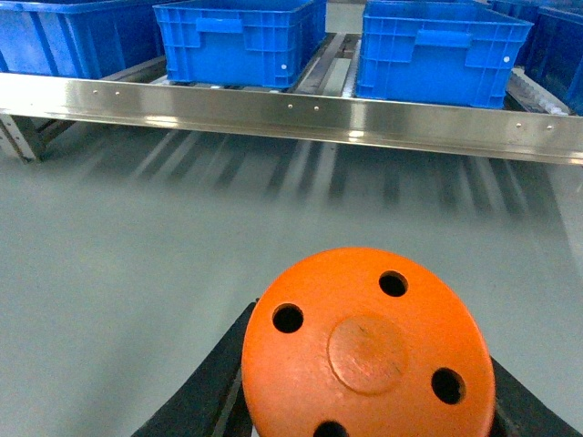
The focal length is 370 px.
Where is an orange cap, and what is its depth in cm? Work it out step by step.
Position in the image: (368, 346)
Edges: (244, 342), (484, 342)
Size in pixels = 484 - 244 = 240 px
Actual size ~ 4.6 cm
Depth = focal length * actual size / size in pixels = 370 * 4.6 / 240 = 7.1 cm
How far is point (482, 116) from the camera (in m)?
0.72
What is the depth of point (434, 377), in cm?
6.6
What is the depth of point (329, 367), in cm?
6.6
